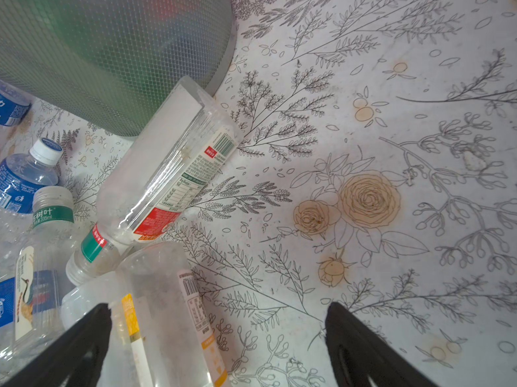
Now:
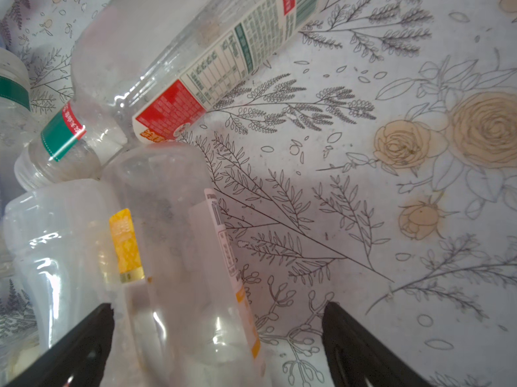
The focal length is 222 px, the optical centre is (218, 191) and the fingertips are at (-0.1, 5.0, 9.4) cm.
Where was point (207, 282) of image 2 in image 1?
[184, 337]
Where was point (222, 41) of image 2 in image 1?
[176, 183]
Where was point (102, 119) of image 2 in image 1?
[115, 234]
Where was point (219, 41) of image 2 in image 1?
[174, 183]
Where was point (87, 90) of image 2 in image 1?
[105, 219]
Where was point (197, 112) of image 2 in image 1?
[174, 215]
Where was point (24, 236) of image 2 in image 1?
[73, 317]
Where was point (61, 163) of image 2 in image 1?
[94, 262]
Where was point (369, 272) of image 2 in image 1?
[305, 315]
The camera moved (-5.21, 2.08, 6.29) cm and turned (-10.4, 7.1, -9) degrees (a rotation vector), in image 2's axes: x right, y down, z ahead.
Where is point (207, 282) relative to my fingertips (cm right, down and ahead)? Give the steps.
Match in image 1: (184, 337)
Lens distortion: small
Corrected for the turn = (184, 337) rotated by (10.4, -7.1, 9) degrees = (141, 280)
Parallax in x = 141 - 207 = -66 px
Pixels from centre = 141 - 218 = -77 px
Depth = (focal length * move right - pixels from centre * move ahead) / parallax = (222 * (-5.21) - (-77) * 6.29) / (-66) = (-1156.62 - (-484.33)) / (-66) = -672.29 / (-66) = 10.2 cm
Right of the camera ~ -0.5 cm
Down from the camera ~ 4.0 cm
Offset = (right, down, depth) - fingertips = (-0.5, 4.0, 10.2) - (-0.1, 5.0, 9.4) = (-0.4, -1.0, 0.8) cm
Would the fingertips close on that exact spot? maybe
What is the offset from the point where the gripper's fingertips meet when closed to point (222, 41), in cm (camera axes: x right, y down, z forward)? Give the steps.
Match in image 1: (176, 183)
Lens distortion: small, but non-square pixels can throw off triangulation
Depth by eye ~ 10.2 cm
Right of the camera ~ 0.2 cm
Down from the camera ~ -6.5 cm
Offset = (right, down, depth) - fingertips = (0.2, -6.5, 10.2) - (-0.1, 5.0, 9.4) = (0.3, -11.5, 0.8) cm
Would the fingertips close on that exact spot? no
